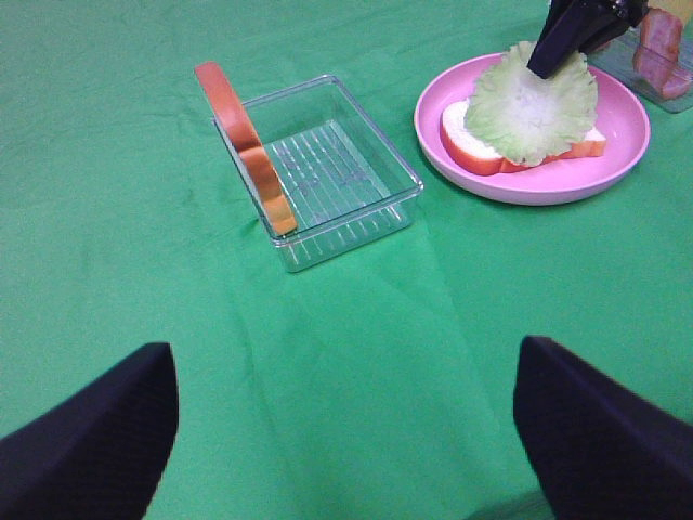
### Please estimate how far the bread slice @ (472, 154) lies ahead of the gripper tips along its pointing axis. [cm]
38

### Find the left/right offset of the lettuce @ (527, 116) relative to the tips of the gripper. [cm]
17 right

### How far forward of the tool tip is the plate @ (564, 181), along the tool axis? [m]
0.37

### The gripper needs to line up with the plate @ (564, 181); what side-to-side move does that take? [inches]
8 right

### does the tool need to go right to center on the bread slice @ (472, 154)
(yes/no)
yes

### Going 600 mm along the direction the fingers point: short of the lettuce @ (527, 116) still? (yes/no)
no

